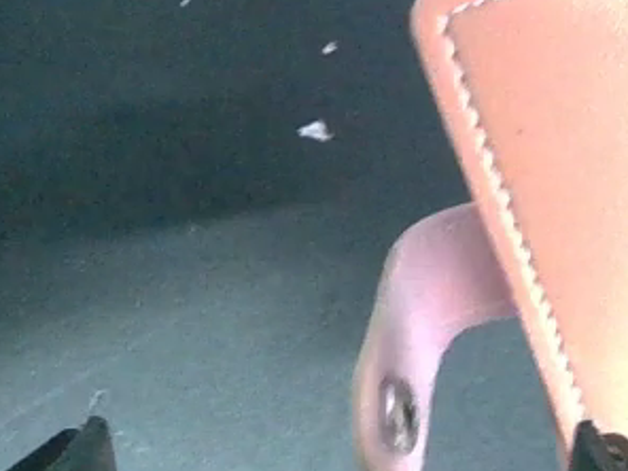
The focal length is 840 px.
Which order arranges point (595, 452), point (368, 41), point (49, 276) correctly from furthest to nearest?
point (368, 41)
point (49, 276)
point (595, 452)

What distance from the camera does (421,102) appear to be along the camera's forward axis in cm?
18.4

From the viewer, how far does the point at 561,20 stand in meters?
0.089

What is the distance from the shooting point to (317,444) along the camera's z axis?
6.87 inches

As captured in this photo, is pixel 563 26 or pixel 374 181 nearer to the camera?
pixel 563 26

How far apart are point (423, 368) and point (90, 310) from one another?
67 mm

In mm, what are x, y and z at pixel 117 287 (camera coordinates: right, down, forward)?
(-36, 9, 155)

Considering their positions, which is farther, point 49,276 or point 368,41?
point 368,41

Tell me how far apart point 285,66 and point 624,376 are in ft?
0.302

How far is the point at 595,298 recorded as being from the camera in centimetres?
10.6

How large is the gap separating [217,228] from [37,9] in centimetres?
5.2

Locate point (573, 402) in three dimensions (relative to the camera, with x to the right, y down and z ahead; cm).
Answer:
(3.6, 2.3, 11.6)

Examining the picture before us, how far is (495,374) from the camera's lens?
195mm

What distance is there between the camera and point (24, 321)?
5.84 inches

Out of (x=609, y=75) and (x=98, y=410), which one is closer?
(x=609, y=75)

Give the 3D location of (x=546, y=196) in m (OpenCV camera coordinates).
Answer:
(0.028, -0.005, 0.100)

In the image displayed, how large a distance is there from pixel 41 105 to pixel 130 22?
2.3 centimetres

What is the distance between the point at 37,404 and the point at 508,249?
0.090 metres

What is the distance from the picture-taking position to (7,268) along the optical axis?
147mm

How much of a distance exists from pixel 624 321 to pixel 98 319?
3.64 inches

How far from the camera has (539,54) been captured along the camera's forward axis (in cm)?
9.1

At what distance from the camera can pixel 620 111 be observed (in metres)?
0.092

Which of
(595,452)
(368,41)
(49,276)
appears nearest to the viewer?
(595,452)
